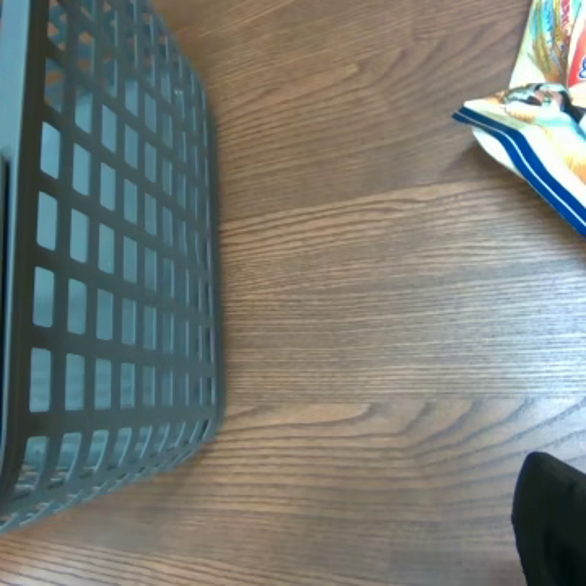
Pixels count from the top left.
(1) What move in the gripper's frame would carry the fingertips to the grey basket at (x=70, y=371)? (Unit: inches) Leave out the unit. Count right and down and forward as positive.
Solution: (-2.9, 2.6, 5.2)
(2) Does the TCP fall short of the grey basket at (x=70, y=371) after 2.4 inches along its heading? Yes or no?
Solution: yes
